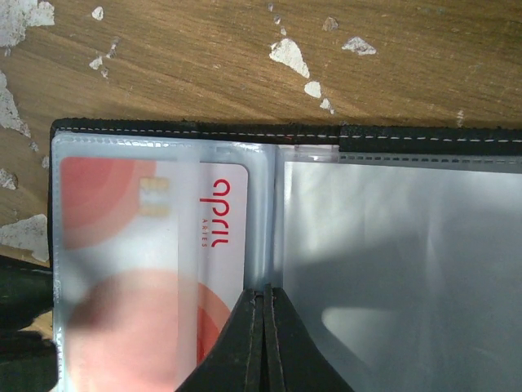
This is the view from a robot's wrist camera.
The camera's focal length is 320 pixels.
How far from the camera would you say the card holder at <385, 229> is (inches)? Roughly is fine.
Roughly 3 inches

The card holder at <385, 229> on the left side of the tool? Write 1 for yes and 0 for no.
0

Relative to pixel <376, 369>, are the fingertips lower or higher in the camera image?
Higher

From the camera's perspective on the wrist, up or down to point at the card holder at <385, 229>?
Up

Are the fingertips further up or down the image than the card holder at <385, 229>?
Down

